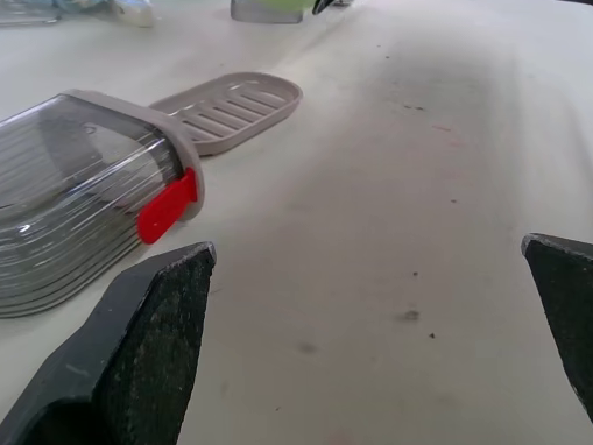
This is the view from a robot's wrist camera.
Question: Compute the depth of point [129, 375] in camera coordinates.
(1) 14.2 centimetres
(2) 9.5 centimetres
(3) 6.3 centimetres
Answer: (3)

Question: I'm trying to tell which is farther from the camera, point [588, 183] or point [138, 228].
(1) point [588, 183]
(2) point [138, 228]
Answer: (1)

Question: Find the distance between point [256, 149] and the camera.
(1) 44.3 centimetres
(2) 24.0 centimetres
(3) 81.9 centimetres
Answer: (2)

Question: Is the lid at [53, 202] further back in the scene than point [543, 122]?
(1) Yes
(2) No
Answer: (2)

Question: Which would the camera see as farther away: point [479, 93] or point [117, 203]?
(1) point [117, 203]
(2) point [479, 93]
Answer: (2)

Question: For the log: distance between point [479, 93] and the lid at [53, 202]?
(1) 19.9 centimetres
(2) 39.8 centimetres
(3) 28.1 centimetres
(4) 56.3 centimetres
Answer: (3)

